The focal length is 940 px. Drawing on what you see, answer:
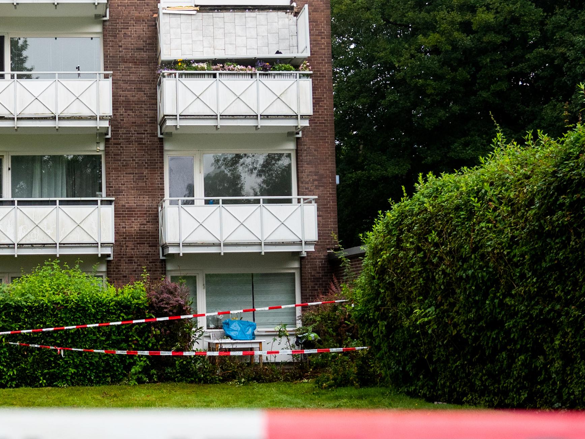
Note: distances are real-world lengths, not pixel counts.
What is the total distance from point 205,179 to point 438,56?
11.2 metres

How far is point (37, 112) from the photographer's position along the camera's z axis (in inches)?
845

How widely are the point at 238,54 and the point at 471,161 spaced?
10838 mm

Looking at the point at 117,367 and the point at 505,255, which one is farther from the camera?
the point at 117,367

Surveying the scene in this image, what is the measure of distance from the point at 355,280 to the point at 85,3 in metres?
10.8

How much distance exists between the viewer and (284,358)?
21.5m

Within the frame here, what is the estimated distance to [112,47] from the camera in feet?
75.3

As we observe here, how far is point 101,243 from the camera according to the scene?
21447 mm

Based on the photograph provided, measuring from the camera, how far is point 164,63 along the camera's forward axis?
22862 millimetres

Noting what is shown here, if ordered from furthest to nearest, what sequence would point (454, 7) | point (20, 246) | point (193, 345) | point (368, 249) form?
point (454, 7)
point (20, 246)
point (193, 345)
point (368, 249)

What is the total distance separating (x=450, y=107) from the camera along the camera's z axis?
104 feet

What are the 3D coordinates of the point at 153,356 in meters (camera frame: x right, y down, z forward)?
(-2.53, 2.50, 16.93)

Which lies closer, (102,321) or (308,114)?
(102,321)

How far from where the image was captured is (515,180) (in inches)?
397

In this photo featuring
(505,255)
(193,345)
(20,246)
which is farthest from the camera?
(20,246)

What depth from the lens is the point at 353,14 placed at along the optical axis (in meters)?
32.7

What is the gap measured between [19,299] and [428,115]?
18.4 meters

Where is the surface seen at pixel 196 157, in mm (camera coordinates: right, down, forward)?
(-2386, -1539, 23309)

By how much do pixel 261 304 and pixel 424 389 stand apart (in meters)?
10.9

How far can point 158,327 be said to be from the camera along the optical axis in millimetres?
17028

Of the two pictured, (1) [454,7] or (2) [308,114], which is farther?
(1) [454,7]

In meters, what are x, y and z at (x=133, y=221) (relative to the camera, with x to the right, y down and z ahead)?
(-3.86, 0.06, 22.53)

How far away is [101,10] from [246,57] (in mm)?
3785
